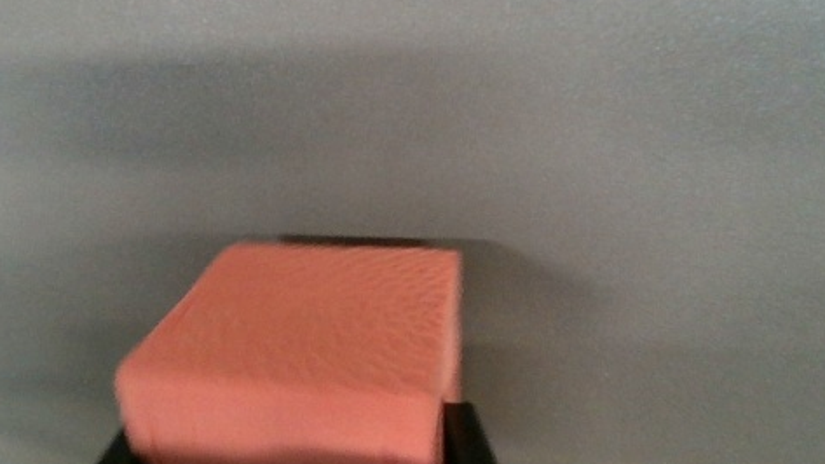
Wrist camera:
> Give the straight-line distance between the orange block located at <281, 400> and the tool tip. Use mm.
It's 44 mm.
